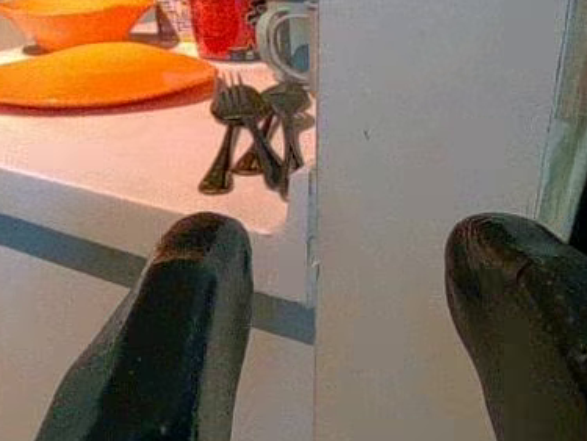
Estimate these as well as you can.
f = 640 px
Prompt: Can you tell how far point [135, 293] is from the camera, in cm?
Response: 7.8 centimeters.

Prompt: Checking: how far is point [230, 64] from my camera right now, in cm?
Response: 69.3 centimeters.

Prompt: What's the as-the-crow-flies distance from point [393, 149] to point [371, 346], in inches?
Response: 4.0 inches.

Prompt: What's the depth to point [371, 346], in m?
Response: 0.305 meters.

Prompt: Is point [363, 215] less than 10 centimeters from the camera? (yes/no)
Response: No.

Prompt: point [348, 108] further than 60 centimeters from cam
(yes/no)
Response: No.

